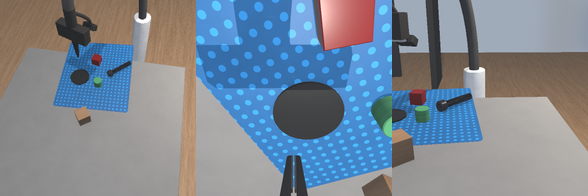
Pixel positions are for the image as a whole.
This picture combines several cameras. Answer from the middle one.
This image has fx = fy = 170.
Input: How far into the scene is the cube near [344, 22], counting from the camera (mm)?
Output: 120 mm from the camera.
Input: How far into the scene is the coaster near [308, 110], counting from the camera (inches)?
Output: Depth: 8 in.
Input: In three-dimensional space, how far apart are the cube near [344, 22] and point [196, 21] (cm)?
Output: About 13 cm apart.
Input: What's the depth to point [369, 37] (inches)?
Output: Roughly 5 in.
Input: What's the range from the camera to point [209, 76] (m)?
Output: It's about 0.18 m away.
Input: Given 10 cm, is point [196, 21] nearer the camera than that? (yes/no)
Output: No.
